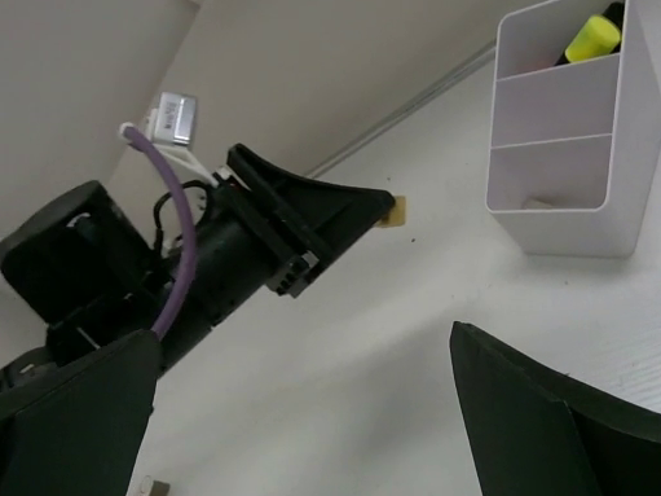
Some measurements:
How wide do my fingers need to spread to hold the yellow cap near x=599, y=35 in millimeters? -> 25
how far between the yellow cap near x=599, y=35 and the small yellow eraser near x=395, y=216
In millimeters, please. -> 184
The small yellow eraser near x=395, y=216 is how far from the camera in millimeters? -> 376
